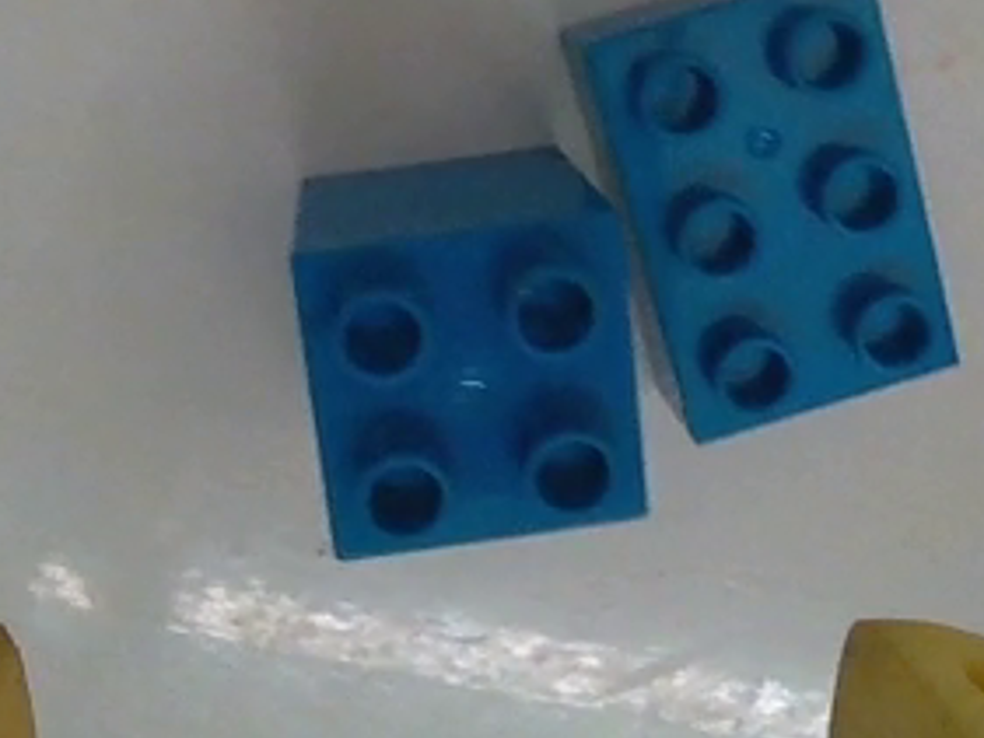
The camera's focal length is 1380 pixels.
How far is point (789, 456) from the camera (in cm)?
17.7
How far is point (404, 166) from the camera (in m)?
0.17
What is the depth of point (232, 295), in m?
0.17
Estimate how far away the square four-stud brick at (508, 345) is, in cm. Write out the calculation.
True size: about 3.1 cm
Edge pixels: (308, 372), (631, 329)
Size in pixels = sqrt((631 - 308)^2 + (372 - 329)^2) = 326 px
Distance from the camera = focal length * true size / size in pixels = 1380 * 3.1 / 326 = 13.1 cm
